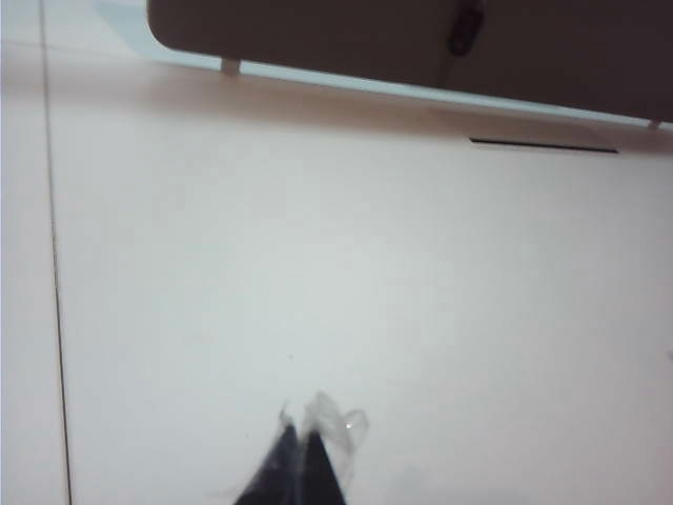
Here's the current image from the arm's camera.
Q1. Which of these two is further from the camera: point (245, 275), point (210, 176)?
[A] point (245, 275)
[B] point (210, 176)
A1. [B]

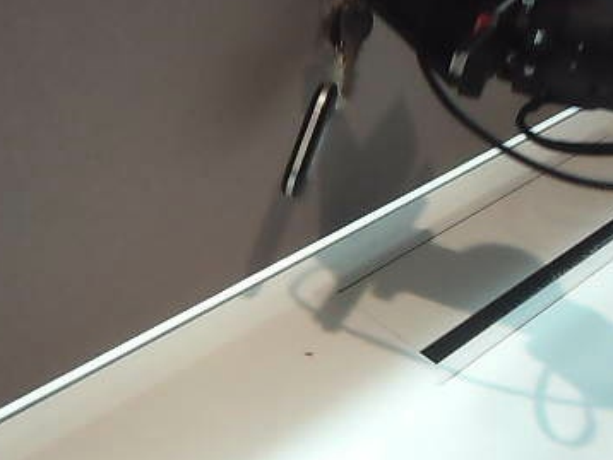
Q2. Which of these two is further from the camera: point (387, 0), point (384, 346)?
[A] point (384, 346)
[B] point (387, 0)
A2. [A]

